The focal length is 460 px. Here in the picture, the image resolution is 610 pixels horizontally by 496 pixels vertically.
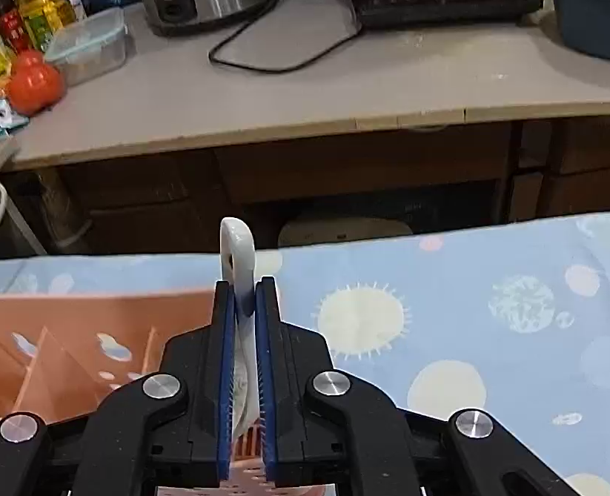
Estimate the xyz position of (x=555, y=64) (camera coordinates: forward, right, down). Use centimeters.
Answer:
(47.6, 31.9, -21.1)

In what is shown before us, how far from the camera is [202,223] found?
74.0 centimetres

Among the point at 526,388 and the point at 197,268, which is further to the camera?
the point at 197,268

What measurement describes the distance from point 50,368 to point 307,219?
792 mm

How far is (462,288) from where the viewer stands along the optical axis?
1.077 ft

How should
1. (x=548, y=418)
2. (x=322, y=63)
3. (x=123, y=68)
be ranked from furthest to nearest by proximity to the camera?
(x=123, y=68) → (x=322, y=63) → (x=548, y=418)

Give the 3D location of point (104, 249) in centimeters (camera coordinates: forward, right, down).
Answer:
(80.5, -37.4, 1.0)

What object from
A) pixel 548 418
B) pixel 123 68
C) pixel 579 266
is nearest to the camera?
pixel 548 418

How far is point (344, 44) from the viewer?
58.4cm

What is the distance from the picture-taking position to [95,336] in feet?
0.679

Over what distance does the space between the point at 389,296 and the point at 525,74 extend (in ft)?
1.096

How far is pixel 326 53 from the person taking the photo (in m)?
0.561

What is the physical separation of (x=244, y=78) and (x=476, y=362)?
44.3 cm

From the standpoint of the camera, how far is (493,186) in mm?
714

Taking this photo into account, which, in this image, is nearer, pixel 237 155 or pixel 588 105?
pixel 588 105

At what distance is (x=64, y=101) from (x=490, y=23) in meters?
0.662

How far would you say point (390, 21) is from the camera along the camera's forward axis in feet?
1.877

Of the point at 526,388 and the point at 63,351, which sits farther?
the point at 526,388

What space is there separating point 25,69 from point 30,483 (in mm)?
727

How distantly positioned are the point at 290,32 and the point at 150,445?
0.680m

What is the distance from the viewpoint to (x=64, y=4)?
0.726 meters

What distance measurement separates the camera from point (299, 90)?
0.510 metres

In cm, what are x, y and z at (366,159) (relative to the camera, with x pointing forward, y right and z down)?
(60.5, 8.4, -11.7)
